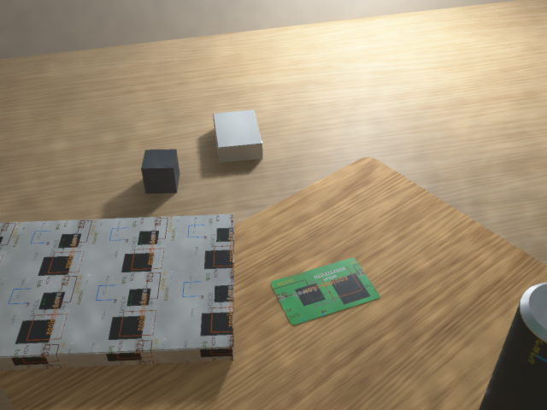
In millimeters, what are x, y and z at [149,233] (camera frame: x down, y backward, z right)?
(27, -589, -119)

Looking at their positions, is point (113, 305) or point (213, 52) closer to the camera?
point (113, 305)

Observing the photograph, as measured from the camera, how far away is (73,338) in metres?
0.496

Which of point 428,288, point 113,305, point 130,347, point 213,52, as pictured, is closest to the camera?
point 130,347

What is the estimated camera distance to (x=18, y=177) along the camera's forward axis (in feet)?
2.256

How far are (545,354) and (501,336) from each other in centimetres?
16.2

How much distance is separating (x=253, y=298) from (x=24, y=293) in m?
0.199

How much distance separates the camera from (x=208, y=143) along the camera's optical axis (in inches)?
28.93

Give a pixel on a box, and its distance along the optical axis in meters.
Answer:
(237, 136), 0.706 meters

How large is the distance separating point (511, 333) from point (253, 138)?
39.4 centimetres

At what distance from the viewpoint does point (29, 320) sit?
51.0 cm

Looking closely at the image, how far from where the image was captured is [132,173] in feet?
2.265

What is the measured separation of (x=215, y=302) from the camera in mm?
523

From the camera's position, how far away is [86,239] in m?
0.584

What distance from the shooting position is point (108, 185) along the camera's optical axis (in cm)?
67.4

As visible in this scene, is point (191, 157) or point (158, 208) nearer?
point (158, 208)

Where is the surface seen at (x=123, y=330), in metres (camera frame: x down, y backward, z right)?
(0.102, -0.502, -0.123)

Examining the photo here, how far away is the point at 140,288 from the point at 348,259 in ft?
0.637
